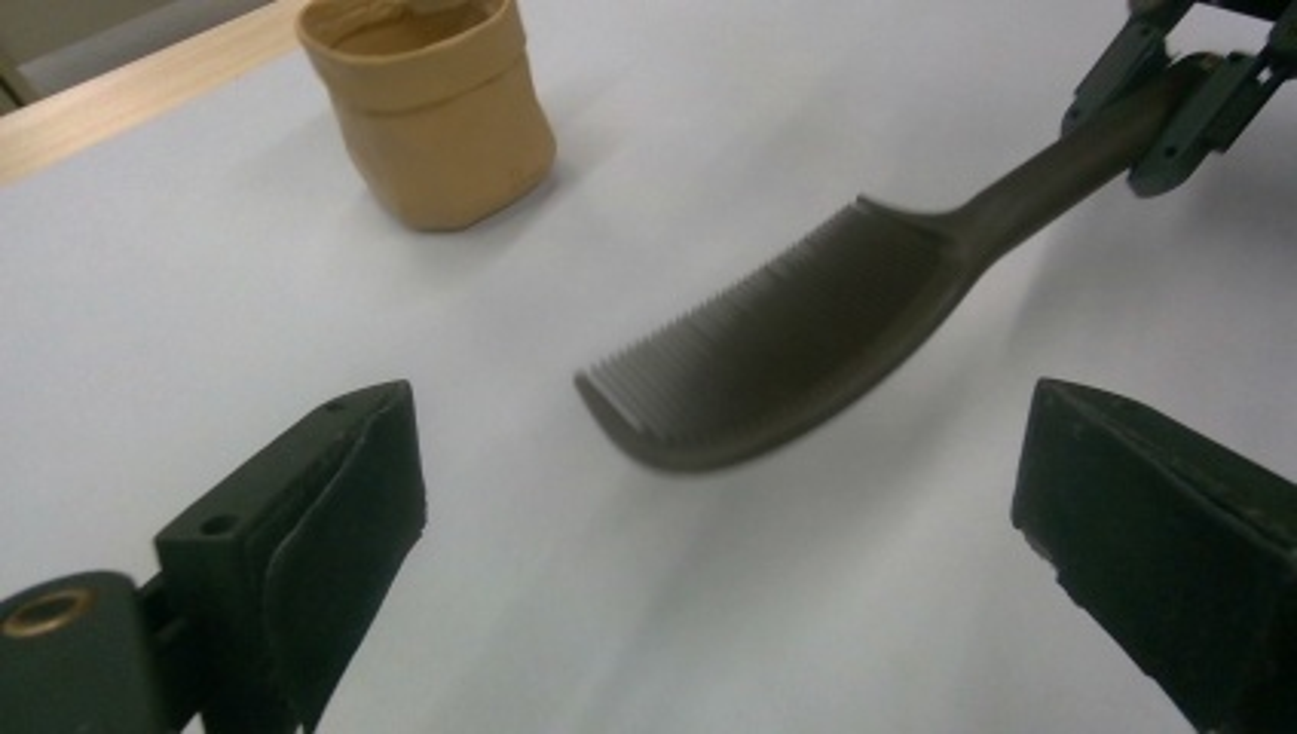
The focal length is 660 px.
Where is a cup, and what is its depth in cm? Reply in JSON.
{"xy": [429, 105], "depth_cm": 22.9}
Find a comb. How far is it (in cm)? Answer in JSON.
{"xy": [796, 325], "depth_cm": 17.6}
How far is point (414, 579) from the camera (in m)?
0.191
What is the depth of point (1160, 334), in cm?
25.1
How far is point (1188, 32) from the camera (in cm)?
38.4
